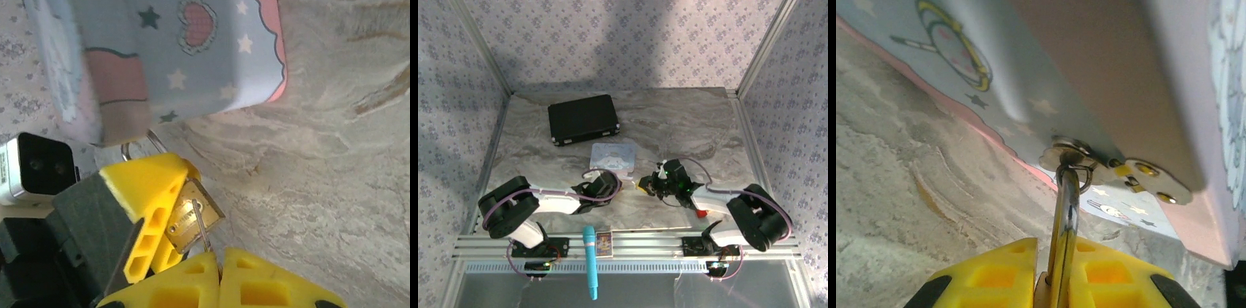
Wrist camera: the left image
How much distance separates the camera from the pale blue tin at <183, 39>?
9.5 cm
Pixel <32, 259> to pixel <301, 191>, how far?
13.1 cm
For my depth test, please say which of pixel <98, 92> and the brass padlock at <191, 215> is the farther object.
The brass padlock at <191, 215>
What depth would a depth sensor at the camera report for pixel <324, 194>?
12.0 cm
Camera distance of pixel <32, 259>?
15.1 cm
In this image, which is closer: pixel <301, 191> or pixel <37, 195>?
Pixel <301, 191>
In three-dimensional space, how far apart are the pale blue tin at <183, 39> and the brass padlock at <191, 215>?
8.9 cm
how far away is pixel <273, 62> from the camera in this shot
11.4 cm
